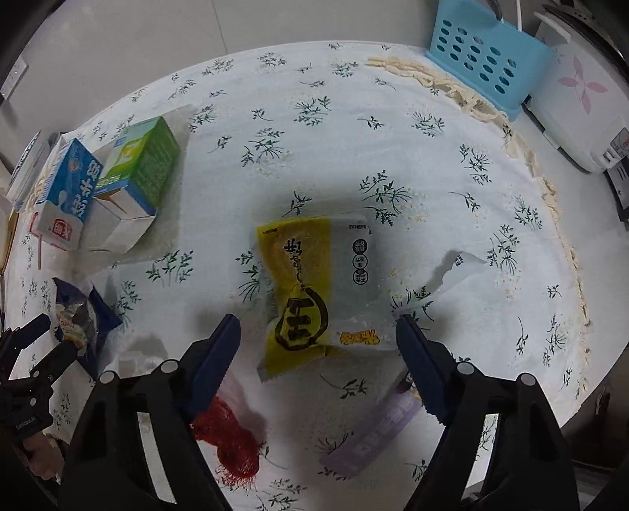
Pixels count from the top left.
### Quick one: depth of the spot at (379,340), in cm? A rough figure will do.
14 centimetres

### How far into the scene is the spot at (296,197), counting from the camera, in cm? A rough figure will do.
17 centimetres

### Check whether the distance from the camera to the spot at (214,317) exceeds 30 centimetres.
nope

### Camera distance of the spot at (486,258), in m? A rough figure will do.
0.16 metres

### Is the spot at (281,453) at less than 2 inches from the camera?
nope

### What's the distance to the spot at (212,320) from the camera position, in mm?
148 millimetres

